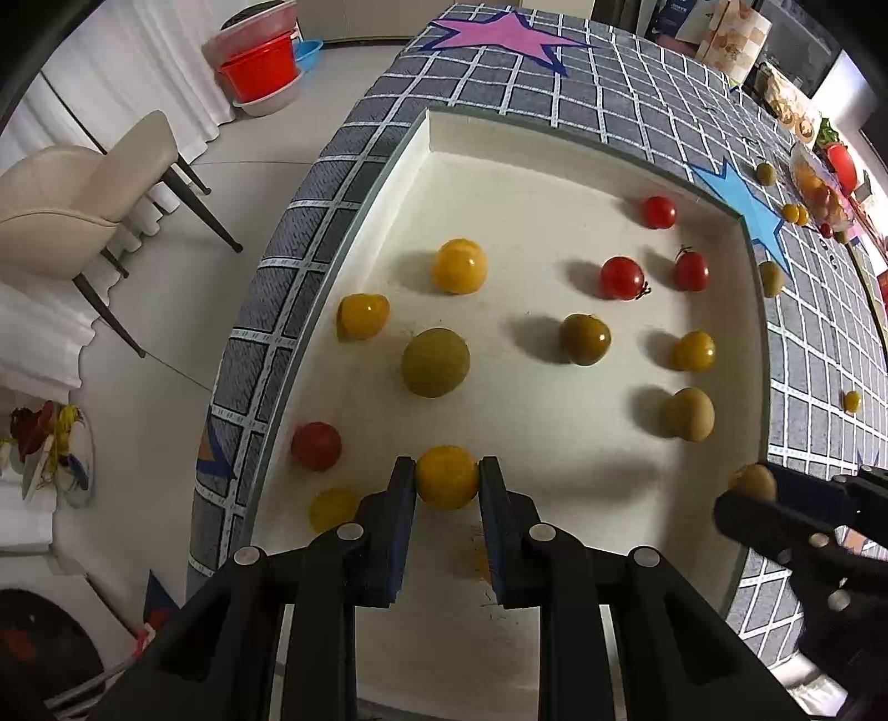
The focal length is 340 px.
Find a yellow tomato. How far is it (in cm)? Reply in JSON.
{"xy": [447, 476], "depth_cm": 10.9}
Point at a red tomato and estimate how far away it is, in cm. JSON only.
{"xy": [315, 445], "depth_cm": 12.4}
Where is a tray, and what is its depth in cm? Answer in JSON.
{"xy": [555, 167], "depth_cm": 16.9}
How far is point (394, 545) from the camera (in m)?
0.078
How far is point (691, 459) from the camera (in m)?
0.135
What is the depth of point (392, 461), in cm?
13.7
